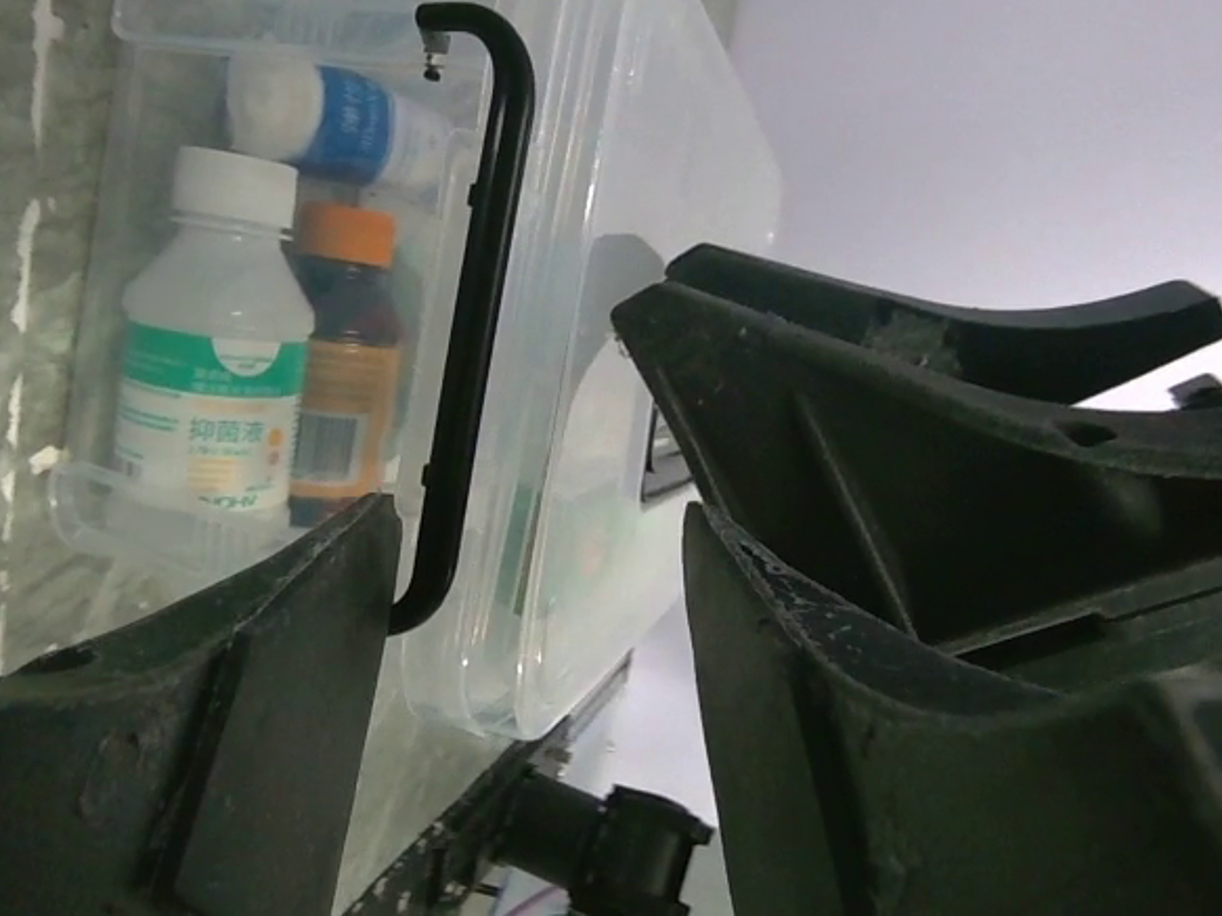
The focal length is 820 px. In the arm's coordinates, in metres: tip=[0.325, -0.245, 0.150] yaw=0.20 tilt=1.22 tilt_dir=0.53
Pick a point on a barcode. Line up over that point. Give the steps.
Barcode: at (328, 455)
Where the gripper would land: (516, 506)
Gap right in the picture ≈ 0.055 m, after correcting for the viewing angle (in raw pixels, the point is left of the landing spot)
Gap up in the picture ≈ -0.047 m, after correcting for the viewing angle (in raw pixels, the point is above the landing spot)
Picture right, in the arm's axes = (cos(yaw), sin(yaw)) = (cos(0.20), sin(0.20)) = (0.980, 0.199)
Picture up, in the arm's axes = (-sin(yaw), cos(yaw)) = (-0.199, 0.980)
Move = gap right * picture right + gap up * picture up = 0.055 * (0.980, 0.199) + (-0.047) * (-0.199, 0.980) = (0.063, -0.035) m
Goal = tip + move = (0.325, -0.245) + (0.063, -0.035) = (0.388, -0.280) m
Distance to move = sqrt(0.063^2 + (-0.035)^2) = 0.072 m
Already lined up (within 0.02 m)? 0.072 >= 0.02, so no
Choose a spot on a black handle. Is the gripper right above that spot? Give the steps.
Black handle: at (495, 193)
Where the gripper would land: (516, 506)
Gap right in the picture ≈ 0.017 m, after correcting for the viewing angle (in raw pixels, the point is left of the landing spot)
Gap up in the picture ≈ 0.053 m
Picture right, in the arm's axes = (cos(yaw), sin(yaw)) = (cos(0.20), sin(0.20)) = (0.980, 0.199)
Picture up, in the arm's axes = (-sin(yaw), cos(yaw)) = (-0.199, 0.980)
Move = gap right * picture right + gap up * picture up = 0.017 * (0.980, 0.199) + 0.053 * (-0.199, 0.980) = (0.006, 0.055) m
Goal = tip + move = (0.325, -0.245) + (0.006, 0.055) = (0.331, -0.190) m
Distance to move = sqrt(0.006^2 + 0.055^2) = 0.055 m
Lined up (within 0.02 m)? 0.055 >= 0.02, so no
